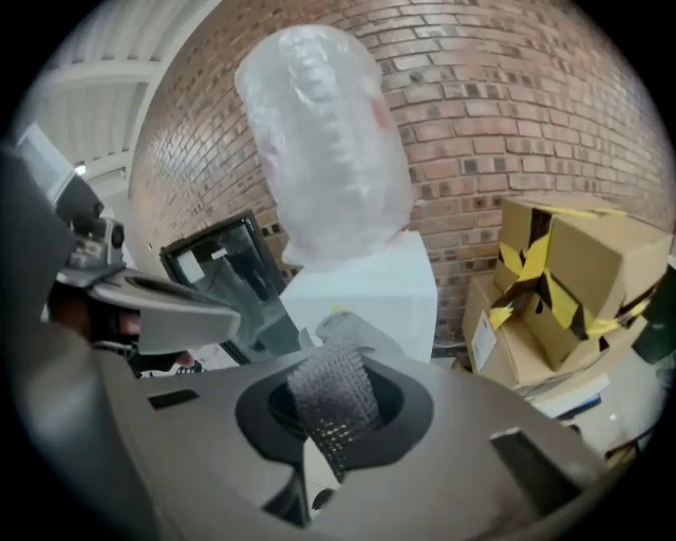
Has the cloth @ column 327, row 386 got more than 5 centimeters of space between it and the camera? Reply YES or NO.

YES.

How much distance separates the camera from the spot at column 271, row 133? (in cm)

19.1 centimeters.

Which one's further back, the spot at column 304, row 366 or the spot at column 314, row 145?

The spot at column 314, row 145.

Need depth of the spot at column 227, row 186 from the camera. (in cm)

62.2 centimeters.

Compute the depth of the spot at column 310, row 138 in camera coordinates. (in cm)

18.6 centimeters.

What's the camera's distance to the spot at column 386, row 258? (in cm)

28.9 centimeters.

